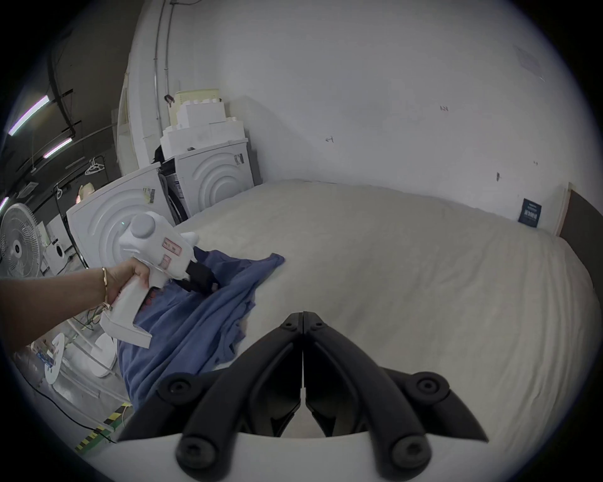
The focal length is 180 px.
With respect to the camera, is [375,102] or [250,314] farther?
[375,102]

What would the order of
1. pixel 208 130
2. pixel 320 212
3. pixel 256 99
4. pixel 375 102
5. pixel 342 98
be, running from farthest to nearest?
pixel 256 99, pixel 208 130, pixel 342 98, pixel 375 102, pixel 320 212

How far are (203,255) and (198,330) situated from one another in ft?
0.836

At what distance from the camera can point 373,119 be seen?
0.740 m

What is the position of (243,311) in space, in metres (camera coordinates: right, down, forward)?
(-0.103, 0.124, 0.291)

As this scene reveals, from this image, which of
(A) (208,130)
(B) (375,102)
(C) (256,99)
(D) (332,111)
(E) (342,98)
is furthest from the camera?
(C) (256,99)

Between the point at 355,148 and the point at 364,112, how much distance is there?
220 mm

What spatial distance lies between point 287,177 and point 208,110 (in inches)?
29.08

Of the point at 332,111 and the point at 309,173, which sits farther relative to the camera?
the point at 309,173

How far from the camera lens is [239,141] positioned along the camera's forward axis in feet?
3.507

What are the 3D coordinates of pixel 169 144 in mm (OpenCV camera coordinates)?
(-738, -539, 719)

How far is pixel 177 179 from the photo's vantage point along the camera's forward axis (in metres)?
0.797

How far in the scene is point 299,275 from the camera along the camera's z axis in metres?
0.369

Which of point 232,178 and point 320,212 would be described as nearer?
point 320,212

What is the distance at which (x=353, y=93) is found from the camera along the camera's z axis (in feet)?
2.333

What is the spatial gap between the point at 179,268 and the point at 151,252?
62 millimetres

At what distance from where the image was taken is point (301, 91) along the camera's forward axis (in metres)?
0.842

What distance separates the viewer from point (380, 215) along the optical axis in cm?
56.1

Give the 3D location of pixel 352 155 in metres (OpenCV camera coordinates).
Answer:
(0.292, -0.485, 0.911)

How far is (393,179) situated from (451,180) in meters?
0.322

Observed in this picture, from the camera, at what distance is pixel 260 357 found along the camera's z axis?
64 mm

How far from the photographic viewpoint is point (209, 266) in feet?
1.349

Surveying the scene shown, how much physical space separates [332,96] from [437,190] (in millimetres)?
769
